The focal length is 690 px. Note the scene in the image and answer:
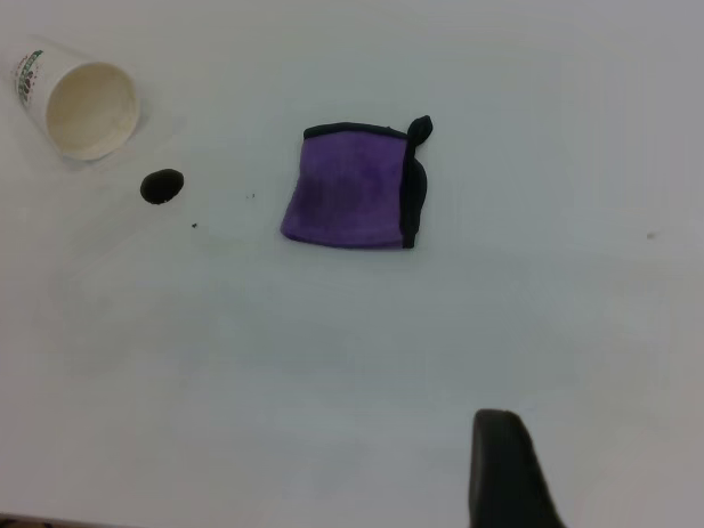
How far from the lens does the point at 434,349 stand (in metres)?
0.52

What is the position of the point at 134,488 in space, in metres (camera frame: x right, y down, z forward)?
(-0.149, 0.154, 0.476)

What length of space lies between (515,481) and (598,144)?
550mm

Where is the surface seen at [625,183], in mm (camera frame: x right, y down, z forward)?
(227, -67, 580)

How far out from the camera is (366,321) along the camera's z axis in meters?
0.53

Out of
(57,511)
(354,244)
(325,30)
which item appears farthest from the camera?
(325,30)

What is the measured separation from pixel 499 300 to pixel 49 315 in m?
0.35

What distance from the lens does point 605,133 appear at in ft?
1.97

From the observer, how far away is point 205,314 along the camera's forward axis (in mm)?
539

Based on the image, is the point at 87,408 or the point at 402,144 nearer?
the point at 87,408

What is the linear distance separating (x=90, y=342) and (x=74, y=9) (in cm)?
36.2

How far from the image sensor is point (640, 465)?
0.47 metres

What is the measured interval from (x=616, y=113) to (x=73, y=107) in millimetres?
466

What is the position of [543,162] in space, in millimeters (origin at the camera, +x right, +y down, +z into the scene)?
(163, -86, 594)

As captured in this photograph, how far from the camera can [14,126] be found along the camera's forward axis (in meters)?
0.65

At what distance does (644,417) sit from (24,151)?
0.56 meters

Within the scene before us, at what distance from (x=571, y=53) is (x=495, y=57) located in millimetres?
68

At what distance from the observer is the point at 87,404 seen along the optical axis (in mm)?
506

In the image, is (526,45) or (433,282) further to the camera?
(526,45)

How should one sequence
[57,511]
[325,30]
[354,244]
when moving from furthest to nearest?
1. [325,30]
2. [354,244]
3. [57,511]

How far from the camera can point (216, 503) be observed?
0.47 meters

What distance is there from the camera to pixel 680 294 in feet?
1.75
